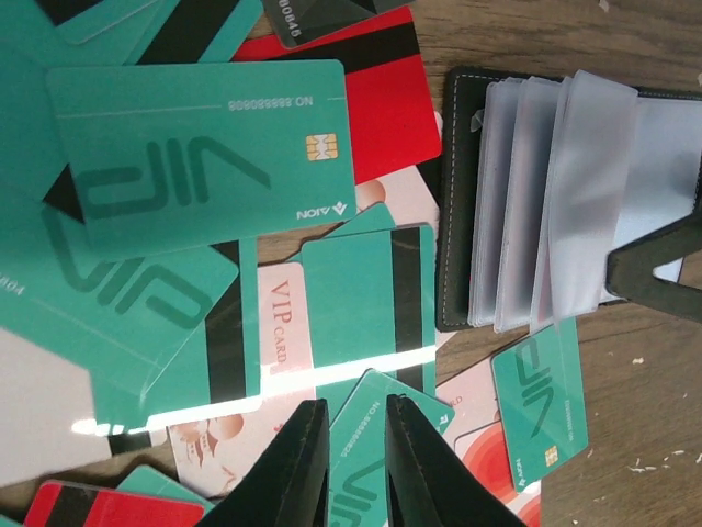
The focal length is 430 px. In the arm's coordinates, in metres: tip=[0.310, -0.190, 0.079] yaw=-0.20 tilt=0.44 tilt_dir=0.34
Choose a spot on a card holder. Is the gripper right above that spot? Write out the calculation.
Card holder: at (466, 82)
Spot straight below the gripper: (287, 326)
Offset right in the image: about 0.071 m
Offset up in the image: about 0.088 m
Image right, in the arm's axes = (cos(yaw), sin(yaw)) = (cos(-0.20), sin(-0.20)) = (0.980, -0.199)
Image up, in the arm's axes = (-sin(yaw), cos(yaw)) = (0.199, 0.980)
Move = offset right * image right + offset up * image up = 0.071 * (0.980, -0.199) + 0.088 * (0.199, 0.980) = (0.087, 0.072) m
New position = tip + move = (0.310, -0.190) + (0.087, 0.072) = (0.397, -0.118) m
Distance to move = sqrt(0.087^2 + 0.072^2) = 0.113 m
Lined up (within 0.02 m)? 0.113 >= 0.02, so no
